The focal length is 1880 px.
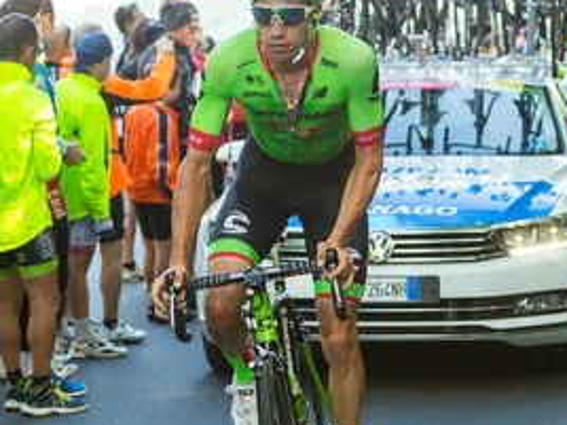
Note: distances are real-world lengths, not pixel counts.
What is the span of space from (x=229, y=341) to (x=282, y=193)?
2.19 feet

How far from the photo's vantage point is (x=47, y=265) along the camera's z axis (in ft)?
33.4

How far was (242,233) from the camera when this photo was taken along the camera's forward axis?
7.10 meters

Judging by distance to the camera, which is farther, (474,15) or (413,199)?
(474,15)

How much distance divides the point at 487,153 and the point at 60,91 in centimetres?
272

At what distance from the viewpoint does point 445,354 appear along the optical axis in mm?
11768

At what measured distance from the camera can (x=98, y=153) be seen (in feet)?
38.8

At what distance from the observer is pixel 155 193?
13.7 m

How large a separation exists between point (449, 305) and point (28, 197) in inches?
93.6

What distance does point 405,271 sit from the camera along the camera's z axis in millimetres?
10392

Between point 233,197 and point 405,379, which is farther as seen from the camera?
point 405,379

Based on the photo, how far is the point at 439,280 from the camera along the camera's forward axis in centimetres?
1036

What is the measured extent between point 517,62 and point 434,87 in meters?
1.28

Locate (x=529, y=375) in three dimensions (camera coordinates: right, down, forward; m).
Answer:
(1.44, 0.95, 10.95)

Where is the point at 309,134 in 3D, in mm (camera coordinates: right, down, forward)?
(101, -299, 7212)

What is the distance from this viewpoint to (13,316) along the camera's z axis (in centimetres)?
1036

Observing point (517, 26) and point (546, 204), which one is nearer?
point (546, 204)

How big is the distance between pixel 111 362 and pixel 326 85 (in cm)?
546

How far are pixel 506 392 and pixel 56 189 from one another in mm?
2740

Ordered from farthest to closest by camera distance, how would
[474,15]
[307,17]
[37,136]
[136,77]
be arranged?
[474,15] > [136,77] > [37,136] > [307,17]

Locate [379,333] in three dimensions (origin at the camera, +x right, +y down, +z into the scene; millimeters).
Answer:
(535, 670, 10439)

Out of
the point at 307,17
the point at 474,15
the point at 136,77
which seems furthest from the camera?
the point at 474,15

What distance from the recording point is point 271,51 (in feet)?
22.7
